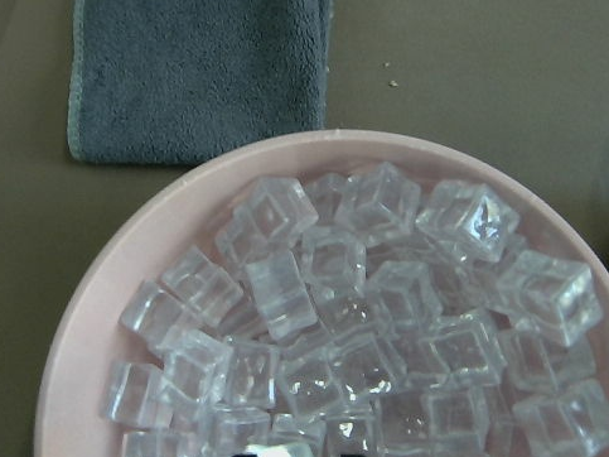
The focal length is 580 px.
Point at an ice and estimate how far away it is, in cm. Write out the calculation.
Position in the image: (194, 279)
Opposite edges: (177, 261), (229, 310)
Span in the image = √((229 - 177)² + (310 - 261)²) = 71 px
True span ≈ 2.9 cm
Depth = focal length × true span / span in the image = 580 × 2.9 / 71 = 23.7 cm
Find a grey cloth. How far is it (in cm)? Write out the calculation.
Position in the image: (201, 27)
Opposite edges: (75, 47), (327, 41)
Span in the image = √((327 - 75)² + (47 - 41)²) = 252 px
True span ≈ 12.5 cm
Depth = focal length × true span / span in the image = 580 × 12.5 / 252 = 28.8 cm
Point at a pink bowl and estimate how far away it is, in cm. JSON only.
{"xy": [75, 439], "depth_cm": 20.4}
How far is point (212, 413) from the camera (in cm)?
23.4
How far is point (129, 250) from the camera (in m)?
0.200
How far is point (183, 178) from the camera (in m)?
0.192
